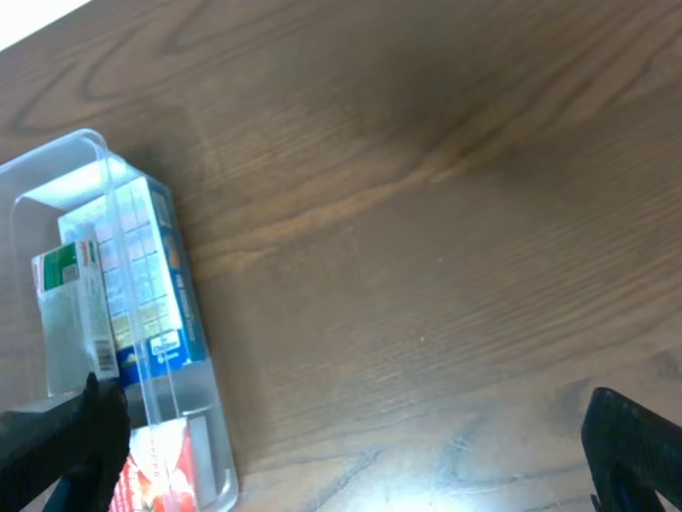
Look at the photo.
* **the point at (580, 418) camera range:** 318 mm
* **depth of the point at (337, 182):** 395 mm
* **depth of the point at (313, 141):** 408 mm
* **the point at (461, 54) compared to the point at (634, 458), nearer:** the point at (634, 458)
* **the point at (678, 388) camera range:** 305 mm
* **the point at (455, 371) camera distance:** 346 mm
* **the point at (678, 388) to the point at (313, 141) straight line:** 335 mm
